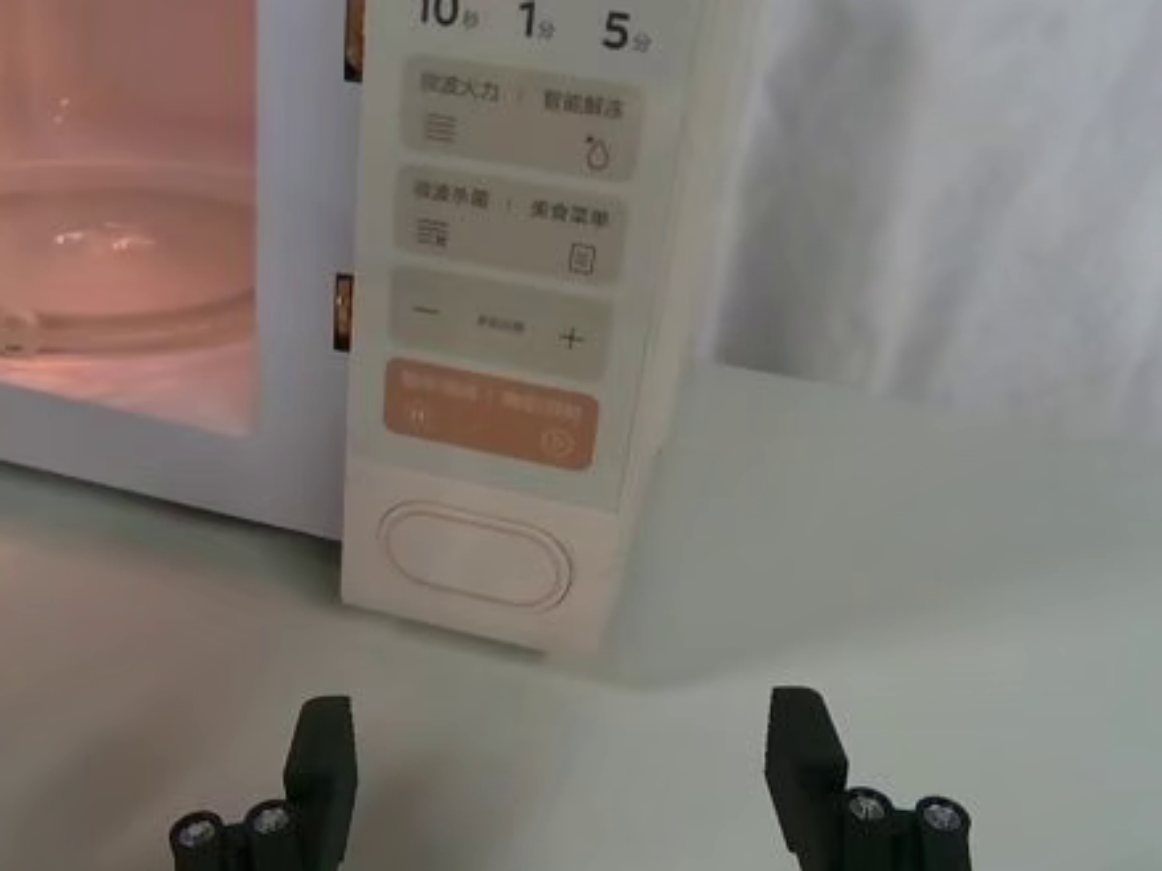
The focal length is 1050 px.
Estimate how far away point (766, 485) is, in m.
0.45
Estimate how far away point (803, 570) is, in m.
0.39
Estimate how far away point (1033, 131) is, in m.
0.55
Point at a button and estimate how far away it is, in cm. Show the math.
Location: (477, 551)
Edges: (378, 533), (571, 580)
Span in the image = √((571 − 378)² + (580 − 533)²) = 199 px
Actual span ≈ 5.8 cm
Depth = focal length × actual span ÷ span in the image = 1050 × 5.8 ÷ 199 = 30.6 cm
